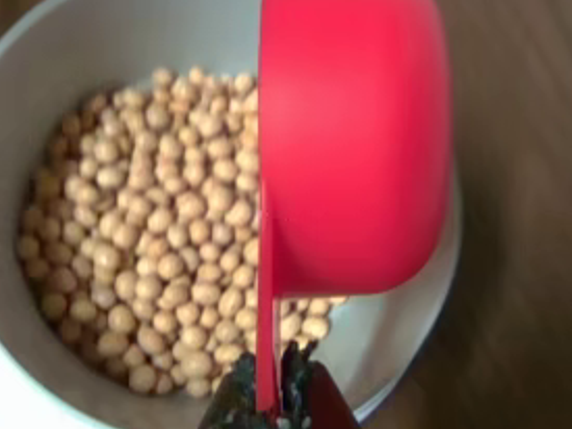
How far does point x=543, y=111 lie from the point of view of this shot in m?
0.286
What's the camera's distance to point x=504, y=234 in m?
0.265
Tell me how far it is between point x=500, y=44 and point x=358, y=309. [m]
0.162
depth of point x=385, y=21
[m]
0.105
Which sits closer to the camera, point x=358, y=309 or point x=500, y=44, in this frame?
point x=358, y=309
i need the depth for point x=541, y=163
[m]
0.278
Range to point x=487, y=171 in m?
0.272
